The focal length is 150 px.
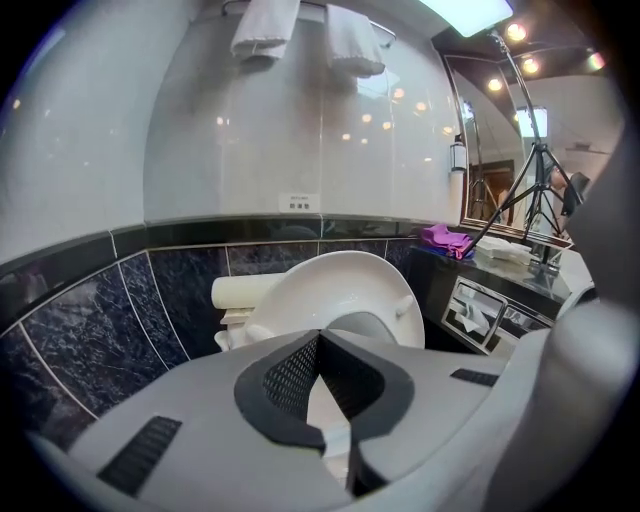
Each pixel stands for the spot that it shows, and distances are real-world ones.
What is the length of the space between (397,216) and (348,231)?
0.185 meters

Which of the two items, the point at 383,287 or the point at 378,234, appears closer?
the point at 383,287

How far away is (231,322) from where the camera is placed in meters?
0.265

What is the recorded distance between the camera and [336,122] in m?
0.316

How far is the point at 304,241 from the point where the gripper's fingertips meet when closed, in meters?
0.286

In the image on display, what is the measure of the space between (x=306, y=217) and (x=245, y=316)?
0.858ft

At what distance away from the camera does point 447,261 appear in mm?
370

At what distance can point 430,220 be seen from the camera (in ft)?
1.632

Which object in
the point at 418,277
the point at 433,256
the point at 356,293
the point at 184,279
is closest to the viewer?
the point at 356,293

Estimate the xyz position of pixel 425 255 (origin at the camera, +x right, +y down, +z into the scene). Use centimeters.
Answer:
(36.4, 0.6, 44.6)

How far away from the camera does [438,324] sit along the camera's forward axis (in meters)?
0.393

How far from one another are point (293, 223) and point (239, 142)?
0.230 metres

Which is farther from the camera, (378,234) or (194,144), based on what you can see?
(378,234)

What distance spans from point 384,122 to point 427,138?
21.0 centimetres

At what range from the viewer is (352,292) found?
16.5 centimetres

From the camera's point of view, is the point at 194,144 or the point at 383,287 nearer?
the point at 383,287

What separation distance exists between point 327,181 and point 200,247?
0.351 meters

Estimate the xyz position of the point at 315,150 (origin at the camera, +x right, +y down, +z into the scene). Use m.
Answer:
(-0.004, -0.252, 0.326)

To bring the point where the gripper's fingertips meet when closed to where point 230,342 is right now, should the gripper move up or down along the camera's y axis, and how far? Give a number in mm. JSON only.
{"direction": "down", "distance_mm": 123}

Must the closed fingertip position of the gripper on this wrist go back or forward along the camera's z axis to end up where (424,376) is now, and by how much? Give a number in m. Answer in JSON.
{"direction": "back", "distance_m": 0.070}

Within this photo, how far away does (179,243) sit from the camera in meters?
0.291

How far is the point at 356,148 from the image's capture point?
35.0 cm

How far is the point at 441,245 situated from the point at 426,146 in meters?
0.362

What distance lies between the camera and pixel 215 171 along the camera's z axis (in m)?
0.278

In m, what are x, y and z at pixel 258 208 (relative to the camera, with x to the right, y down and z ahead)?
(-0.136, -0.105, 0.329)

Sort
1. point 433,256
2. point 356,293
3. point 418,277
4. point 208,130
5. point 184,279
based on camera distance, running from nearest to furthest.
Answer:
point 356,293
point 208,130
point 184,279
point 433,256
point 418,277

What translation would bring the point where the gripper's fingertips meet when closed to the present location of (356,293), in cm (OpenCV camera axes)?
(3.7, -0.8, 5.6)
